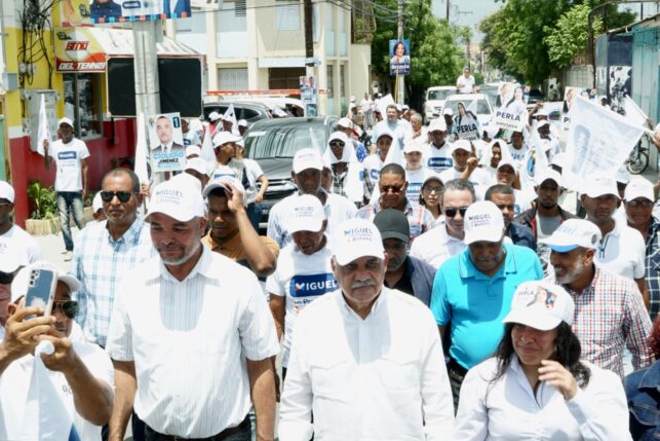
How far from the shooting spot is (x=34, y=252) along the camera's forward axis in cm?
514

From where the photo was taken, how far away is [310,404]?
151 inches

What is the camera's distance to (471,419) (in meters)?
3.67

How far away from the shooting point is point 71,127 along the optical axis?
45.4ft

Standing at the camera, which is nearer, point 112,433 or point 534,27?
point 112,433

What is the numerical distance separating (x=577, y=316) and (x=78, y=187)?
9944 millimetres

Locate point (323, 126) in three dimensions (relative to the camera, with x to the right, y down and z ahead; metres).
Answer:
(-0.11, -1.58, 16.44)

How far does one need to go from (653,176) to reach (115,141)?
43.4ft

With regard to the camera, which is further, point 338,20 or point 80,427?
point 338,20

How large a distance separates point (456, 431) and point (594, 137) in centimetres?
394

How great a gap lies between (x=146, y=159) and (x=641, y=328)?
6.35 m

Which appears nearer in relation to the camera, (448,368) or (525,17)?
(448,368)

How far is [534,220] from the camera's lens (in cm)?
743

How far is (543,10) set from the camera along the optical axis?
58266 millimetres

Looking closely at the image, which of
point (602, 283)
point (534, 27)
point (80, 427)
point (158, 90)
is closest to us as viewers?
point (80, 427)

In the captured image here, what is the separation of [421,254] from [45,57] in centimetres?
1305

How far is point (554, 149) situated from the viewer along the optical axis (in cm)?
1497

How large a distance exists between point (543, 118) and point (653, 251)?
12180 millimetres

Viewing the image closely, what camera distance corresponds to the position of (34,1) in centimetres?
1697

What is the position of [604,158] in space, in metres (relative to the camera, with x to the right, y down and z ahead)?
(1.96, -0.44, 6.97)

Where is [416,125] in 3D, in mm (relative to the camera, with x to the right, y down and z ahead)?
(1930, -2115, 21770)

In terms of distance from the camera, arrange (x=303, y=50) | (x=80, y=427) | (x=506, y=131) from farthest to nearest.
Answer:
(x=303, y=50)
(x=506, y=131)
(x=80, y=427)

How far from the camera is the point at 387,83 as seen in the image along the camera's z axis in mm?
71257
